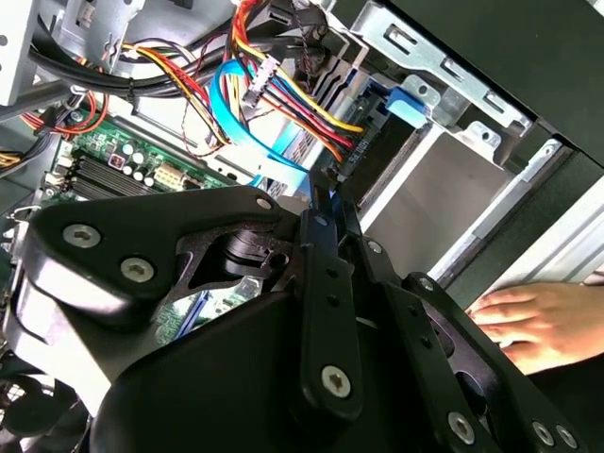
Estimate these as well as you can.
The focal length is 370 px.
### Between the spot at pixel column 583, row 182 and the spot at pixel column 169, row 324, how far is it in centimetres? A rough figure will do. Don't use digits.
thirty-six centimetres

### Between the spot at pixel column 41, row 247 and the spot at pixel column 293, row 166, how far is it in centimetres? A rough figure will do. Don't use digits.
eleven centimetres

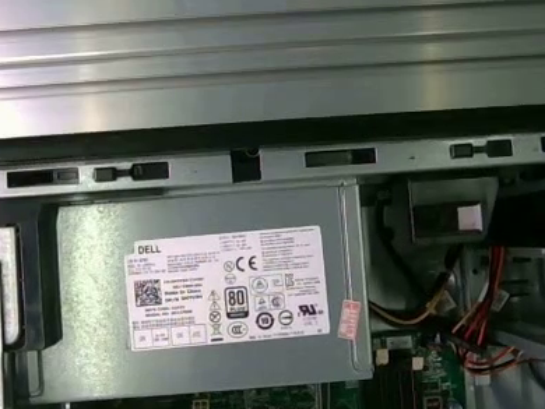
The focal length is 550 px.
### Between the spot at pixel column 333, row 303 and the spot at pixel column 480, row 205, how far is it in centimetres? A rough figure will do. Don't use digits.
seven centimetres

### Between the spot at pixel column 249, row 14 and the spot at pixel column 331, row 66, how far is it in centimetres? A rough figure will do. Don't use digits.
seven centimetres

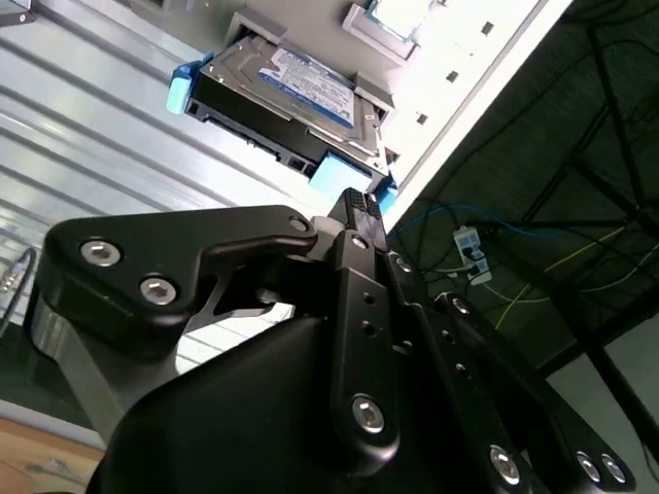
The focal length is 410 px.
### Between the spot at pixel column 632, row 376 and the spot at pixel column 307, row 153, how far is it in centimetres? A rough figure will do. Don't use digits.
one hundred sixty-two centimetres

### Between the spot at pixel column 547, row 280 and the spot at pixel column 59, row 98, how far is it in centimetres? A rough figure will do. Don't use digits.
one hundred forty-seven centimetres

